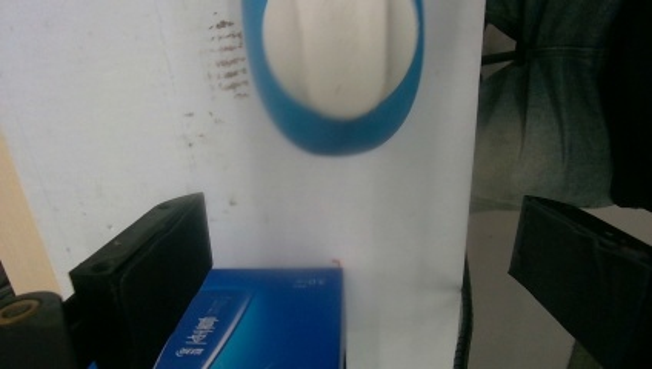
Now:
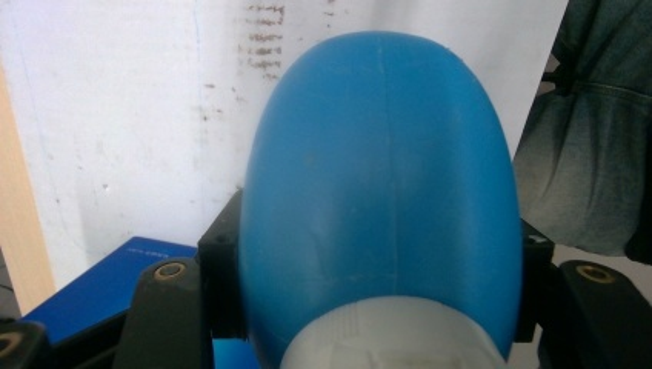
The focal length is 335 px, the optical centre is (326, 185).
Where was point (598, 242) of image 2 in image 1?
[583, 193]
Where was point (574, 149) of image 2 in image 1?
[537, 111]
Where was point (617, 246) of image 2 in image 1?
[601, 195]
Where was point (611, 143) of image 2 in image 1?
[568, 98]
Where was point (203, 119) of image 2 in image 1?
[188, 145]
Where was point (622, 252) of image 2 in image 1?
[609, 201]
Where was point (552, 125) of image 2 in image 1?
[514, 93]
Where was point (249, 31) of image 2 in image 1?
[215, 59]
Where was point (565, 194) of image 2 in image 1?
[539, 153]
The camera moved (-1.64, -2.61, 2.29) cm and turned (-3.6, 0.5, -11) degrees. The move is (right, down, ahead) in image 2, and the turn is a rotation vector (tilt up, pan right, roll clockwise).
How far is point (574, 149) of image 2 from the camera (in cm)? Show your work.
Match in image 1: (537, 111)
Lens distortion: small
Corrected for the turn = (537, 111) rotated by (3.6, -0.5, 11) degrees = (548, 131)
Parallax in x = 548 − 574 = -26 px
Pixels from centre = 548 − 326 = 222 px
Depth = (focal length × move right − pixels from centre × move ahead) / parallax = (335 × (-1.64) − 222 × 2.29) / (-26) = (-549.4 − 508.38) / (-26) = -1057.78 / (-26) = 40.7 cm
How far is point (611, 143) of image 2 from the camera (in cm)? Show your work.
Match in image 1: (568, 98)
Lens distortion: small
Corrected for the turn = (568, 98) rotated by (3.6, -0.5, 11) degrees = (581, 124)
Parallax in x = 581 − 611 = -30 px
Pixels from centre = 581 − 326 = 255 px
Depth = (focal length × move right − pixels from centre × move ahead) / parallax = (335 × (-1.64) − 255 × 2.29) / (-30) = (-549.4 − 583.95) / (-30) = -1133.35 / (-30) = 37.8 cm
